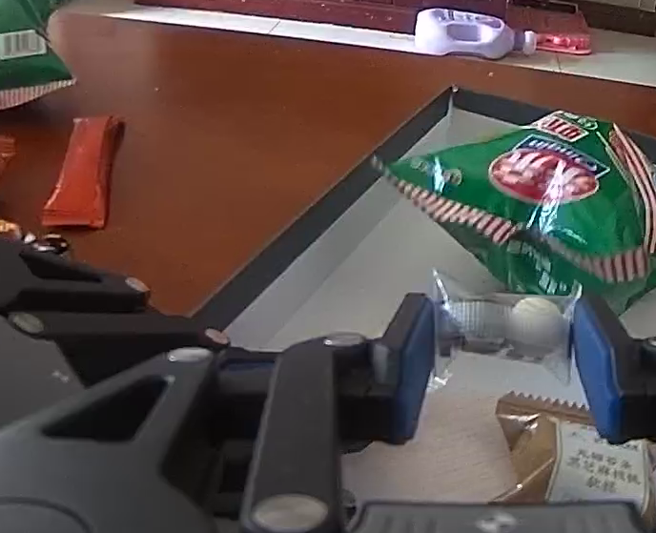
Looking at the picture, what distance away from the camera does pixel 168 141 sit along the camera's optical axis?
0.416 metres

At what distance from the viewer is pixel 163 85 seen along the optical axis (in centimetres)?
48.5

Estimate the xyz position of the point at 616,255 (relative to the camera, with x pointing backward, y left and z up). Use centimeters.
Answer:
(-23.4, -10.1, 0.2)

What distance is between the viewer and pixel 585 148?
25.3cm

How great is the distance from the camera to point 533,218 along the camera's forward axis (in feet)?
0.800

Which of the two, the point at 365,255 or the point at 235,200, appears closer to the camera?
the point at 365,255

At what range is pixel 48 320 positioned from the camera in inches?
6.70

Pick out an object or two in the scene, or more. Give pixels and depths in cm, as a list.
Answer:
- green bag [556, 210]: 24.0 cm
- tray [344, 194]: 31.6 cm
- red stick packet [84, 172]: 36.0 cm

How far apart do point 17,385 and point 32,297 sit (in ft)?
0.146

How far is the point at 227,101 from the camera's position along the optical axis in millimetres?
463

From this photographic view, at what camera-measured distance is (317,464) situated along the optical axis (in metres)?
0.071

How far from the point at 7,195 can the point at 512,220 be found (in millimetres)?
271

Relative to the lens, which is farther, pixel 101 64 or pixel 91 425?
pixel 101 64

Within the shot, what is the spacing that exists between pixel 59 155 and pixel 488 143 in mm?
262

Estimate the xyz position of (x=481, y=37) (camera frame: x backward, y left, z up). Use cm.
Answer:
(-176.2, -39.9, 60.4)

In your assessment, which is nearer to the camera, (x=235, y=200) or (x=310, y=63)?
(x=235, y=200)

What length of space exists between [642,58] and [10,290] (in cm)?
213.7

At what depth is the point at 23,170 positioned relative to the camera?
38.5 centimetres
